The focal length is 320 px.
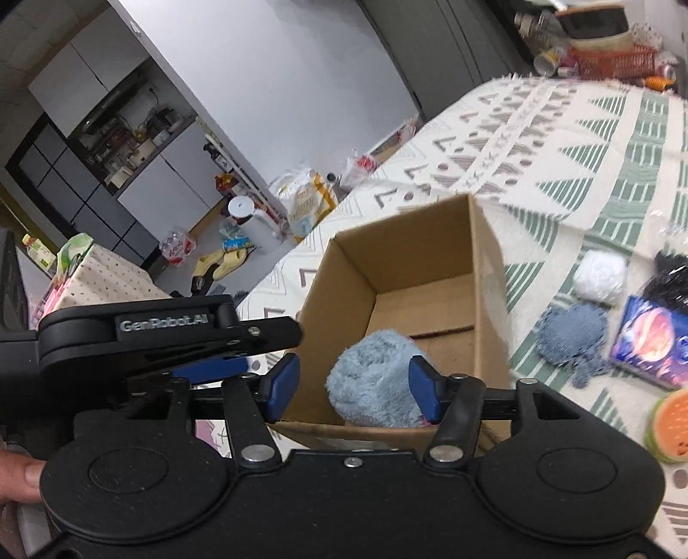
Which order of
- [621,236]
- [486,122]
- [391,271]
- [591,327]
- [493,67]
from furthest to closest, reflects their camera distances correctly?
[493,67]
[486,122]
[391,271]
[621,236]
[591,327]

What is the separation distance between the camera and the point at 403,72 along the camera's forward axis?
142.2cm

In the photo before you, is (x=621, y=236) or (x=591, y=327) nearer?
(x=591, y=327)

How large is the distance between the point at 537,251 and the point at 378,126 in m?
1.443

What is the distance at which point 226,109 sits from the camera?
1.118 meters

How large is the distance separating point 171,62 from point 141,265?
90.98 inches

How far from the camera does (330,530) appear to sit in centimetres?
3.8

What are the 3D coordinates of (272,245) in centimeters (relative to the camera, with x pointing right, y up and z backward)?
(-39.5, 18.5, -153.3)

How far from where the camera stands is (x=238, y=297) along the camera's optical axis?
1.450 meters

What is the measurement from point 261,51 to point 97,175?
208.4 cm

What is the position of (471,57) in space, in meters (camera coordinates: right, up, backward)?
(0.498, 0.945, -1.035)

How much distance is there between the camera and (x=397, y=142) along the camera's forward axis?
5.034 ft

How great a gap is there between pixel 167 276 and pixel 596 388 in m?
2.684

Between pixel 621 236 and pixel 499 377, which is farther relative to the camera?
pixel 621 236

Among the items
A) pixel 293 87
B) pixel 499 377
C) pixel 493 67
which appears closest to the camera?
pixel 499 377

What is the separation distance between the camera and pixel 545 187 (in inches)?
13.19

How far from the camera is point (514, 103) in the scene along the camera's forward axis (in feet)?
1.545

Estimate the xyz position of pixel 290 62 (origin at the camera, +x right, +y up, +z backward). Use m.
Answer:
(-0.276, 0.967, -1.152)

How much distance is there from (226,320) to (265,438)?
0.239ft

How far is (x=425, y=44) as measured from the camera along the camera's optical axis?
115.2 centimetres

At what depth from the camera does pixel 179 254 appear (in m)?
2.183

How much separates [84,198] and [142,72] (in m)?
1.233

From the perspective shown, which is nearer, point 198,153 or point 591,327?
point 591,327
